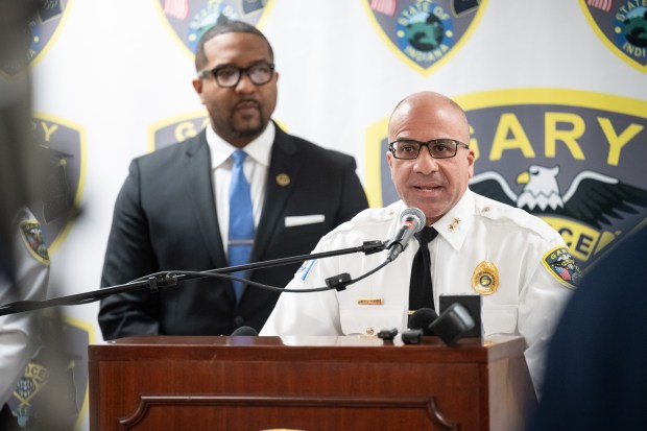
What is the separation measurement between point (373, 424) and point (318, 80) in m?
4.06

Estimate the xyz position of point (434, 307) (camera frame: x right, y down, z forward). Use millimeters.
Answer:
(360, 297, 5744)

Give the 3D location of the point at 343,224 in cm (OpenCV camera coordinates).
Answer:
(7, 3, 641)

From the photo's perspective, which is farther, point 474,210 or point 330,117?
point 330,117

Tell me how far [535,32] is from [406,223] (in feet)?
10.0

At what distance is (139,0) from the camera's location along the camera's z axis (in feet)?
25.9

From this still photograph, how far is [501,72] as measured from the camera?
730 centimetres

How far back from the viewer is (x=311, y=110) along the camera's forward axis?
7.58 m

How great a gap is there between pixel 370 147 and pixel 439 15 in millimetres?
624

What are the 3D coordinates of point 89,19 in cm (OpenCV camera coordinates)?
(-105, -88, 797)

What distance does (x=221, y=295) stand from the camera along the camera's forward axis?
7.23 m

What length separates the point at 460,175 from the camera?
599cm

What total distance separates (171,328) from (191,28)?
1396 mm

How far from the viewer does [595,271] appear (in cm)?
141

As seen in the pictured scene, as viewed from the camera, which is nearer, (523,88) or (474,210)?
(474,210)

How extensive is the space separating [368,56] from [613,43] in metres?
1.05

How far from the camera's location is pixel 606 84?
711cm

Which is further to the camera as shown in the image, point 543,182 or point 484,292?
point 543,182

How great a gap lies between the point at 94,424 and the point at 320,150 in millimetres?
3771

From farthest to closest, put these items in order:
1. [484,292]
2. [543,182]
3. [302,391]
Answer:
1. [543,182]
2. [484,292]
3. [302,391]

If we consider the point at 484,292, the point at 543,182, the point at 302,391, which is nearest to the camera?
the point at 302,391

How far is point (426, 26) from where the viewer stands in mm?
7437

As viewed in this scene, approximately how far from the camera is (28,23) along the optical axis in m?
2.47
